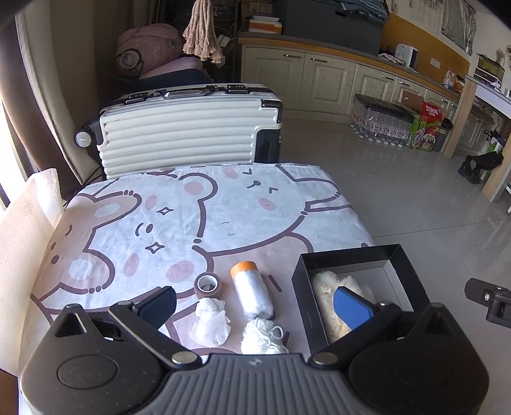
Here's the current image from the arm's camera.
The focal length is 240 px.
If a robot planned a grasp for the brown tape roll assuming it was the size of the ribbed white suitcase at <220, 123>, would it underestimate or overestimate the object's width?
overestimate

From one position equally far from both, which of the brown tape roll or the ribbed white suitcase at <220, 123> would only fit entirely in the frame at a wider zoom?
the ribbed white suitcase

